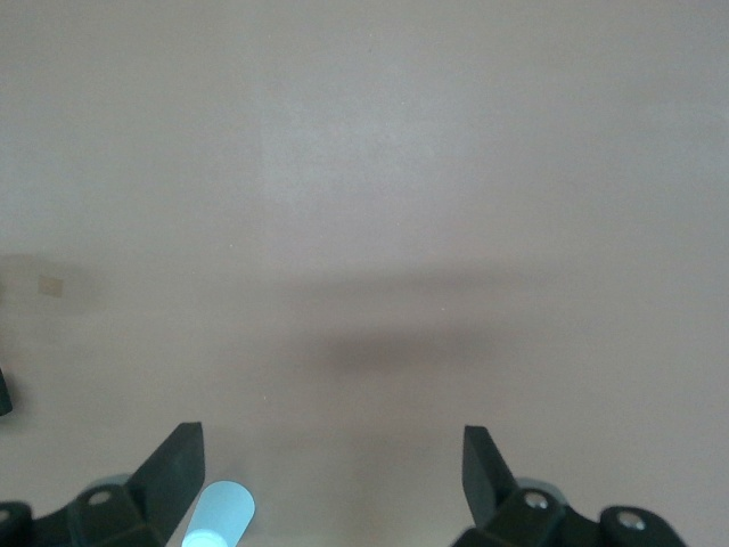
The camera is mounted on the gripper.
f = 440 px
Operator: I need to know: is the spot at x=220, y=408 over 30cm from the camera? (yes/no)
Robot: yes
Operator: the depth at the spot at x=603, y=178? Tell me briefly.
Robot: That's 52cm.
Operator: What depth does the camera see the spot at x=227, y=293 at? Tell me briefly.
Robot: The spot at x=227, y=293 sits about 55cm away.
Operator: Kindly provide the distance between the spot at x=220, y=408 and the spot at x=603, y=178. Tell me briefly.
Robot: Around 56cm, point to point.
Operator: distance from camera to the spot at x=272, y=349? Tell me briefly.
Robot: It's about 56cm away.
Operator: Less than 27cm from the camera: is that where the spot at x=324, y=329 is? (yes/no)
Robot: no
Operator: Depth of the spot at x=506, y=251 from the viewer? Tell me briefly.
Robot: 54cm, roughly.
